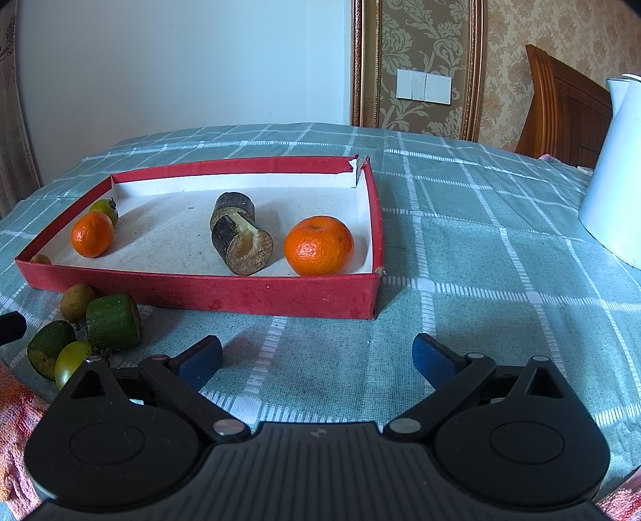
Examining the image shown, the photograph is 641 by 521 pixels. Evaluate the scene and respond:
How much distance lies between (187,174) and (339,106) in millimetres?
667

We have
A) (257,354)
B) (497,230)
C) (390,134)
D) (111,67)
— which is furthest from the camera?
(111,67)

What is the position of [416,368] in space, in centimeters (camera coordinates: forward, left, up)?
(13.9, -5.0, -5.1)

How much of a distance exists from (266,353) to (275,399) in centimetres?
2.9

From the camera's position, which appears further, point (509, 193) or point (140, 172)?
point (509, 193)

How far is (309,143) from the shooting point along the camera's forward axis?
1.522 feet

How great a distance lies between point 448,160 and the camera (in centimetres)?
41.9

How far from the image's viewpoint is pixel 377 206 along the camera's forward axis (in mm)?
211

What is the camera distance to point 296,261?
188 mm

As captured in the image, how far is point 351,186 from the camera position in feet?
1.007

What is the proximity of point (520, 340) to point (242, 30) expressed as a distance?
3.086 feet

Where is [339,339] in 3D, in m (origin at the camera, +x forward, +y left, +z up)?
(0.162, -0.013, -0.040)

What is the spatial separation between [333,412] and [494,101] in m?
1.072

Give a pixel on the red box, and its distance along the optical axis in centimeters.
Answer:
[208, 293], 16.1 centimeters

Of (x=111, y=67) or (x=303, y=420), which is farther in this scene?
(x=111, y=67)

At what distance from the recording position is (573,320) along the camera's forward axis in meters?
0.161

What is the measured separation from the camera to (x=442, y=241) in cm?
23.9

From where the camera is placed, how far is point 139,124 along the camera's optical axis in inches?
30.48
